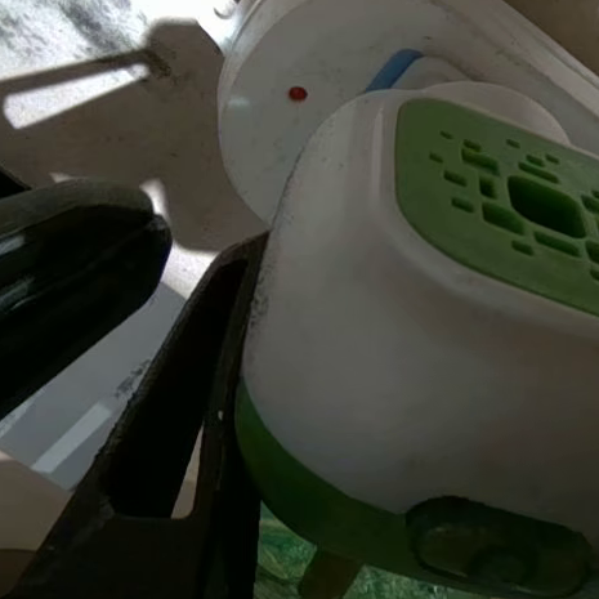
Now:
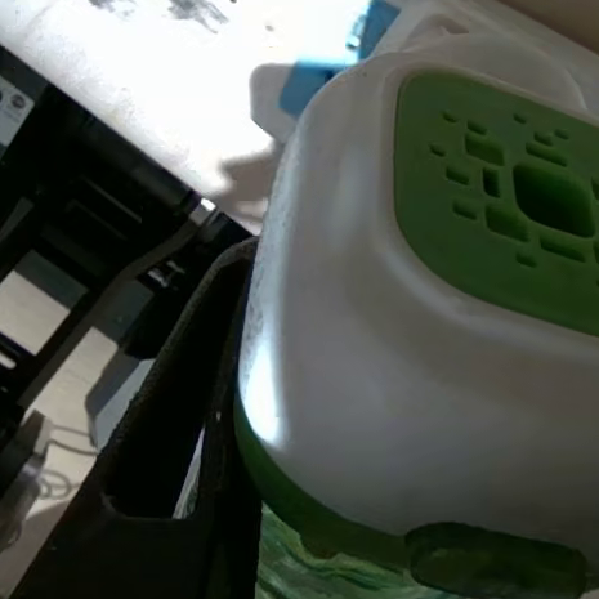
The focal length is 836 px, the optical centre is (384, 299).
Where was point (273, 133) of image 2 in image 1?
hidden
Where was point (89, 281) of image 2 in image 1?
out of view
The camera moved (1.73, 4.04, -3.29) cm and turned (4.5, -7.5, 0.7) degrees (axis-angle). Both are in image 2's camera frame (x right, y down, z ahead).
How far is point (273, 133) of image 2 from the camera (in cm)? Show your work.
Same point in image 1: hidden, so can't triangulate
Depth ≈ 24.3 cm
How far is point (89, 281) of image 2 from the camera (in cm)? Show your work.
Same point in image 1: out of view, so can't triangulate
Depth ≈ 82.2 cm
